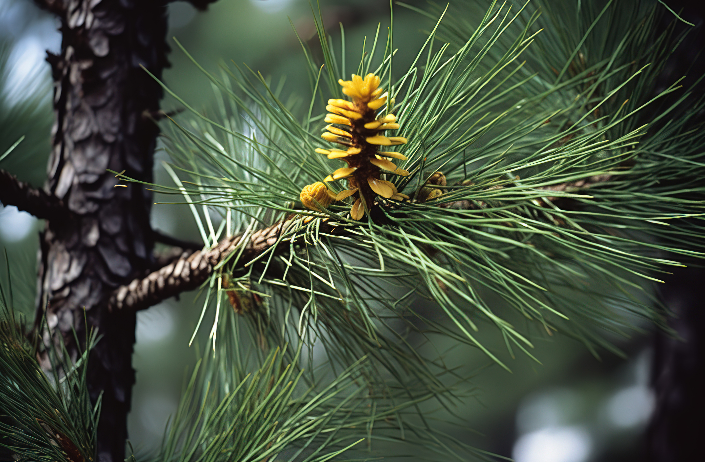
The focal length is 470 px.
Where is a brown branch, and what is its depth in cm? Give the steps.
Location: (256, 245)
Edge pixels: (115, 290), (608, 178)
Apparent size = sqrt((608 - 115)^2 + (290 - 178)^2) = 506 px
Actual size: about 22.0 cm
Depth = focal length * actual size / apparent size = 470 * 22.0 / 506 = 20.4 cm
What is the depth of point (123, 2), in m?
0.236
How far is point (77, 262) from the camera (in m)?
0.225
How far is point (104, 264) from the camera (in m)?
0.227
